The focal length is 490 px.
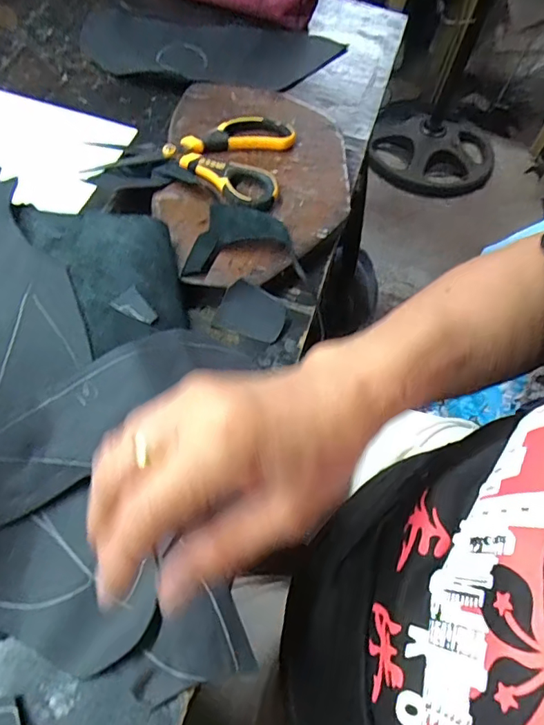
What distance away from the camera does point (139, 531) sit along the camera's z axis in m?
0.18

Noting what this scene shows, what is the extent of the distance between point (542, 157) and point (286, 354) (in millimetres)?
1737

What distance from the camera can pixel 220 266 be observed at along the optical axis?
0.40 metres

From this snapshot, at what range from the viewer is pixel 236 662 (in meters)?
0.27

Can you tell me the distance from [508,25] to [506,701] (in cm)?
188.1

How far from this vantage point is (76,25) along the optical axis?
23.64 inches

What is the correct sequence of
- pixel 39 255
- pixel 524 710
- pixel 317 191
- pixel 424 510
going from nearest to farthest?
1. pixel 524 710
2. pixel 424 510
3. pixel 39 255
4. pixel 317 191

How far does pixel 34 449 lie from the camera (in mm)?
292

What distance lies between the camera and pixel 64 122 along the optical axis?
51.2 cm

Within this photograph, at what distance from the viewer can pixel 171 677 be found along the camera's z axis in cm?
26.5

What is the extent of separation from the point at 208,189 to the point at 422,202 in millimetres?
1306

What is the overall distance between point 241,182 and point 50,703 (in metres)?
0.40

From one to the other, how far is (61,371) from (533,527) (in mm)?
271

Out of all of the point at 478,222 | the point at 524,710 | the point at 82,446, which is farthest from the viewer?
the point at 478,222

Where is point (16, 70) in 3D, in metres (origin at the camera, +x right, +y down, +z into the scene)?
(-0.281, -0.322, 0.540)

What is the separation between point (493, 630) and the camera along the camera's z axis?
193 mm

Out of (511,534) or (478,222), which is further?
(478,222)

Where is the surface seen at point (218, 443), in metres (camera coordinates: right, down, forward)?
(-0.020, 0.030, 0.183)

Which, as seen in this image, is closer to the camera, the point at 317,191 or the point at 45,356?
the point at 45,356

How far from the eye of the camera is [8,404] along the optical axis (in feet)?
0.96

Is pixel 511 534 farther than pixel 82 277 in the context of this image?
No

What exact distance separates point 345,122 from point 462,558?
0.47 metres

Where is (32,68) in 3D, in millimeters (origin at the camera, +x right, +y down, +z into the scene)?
(-268, -330, 549)
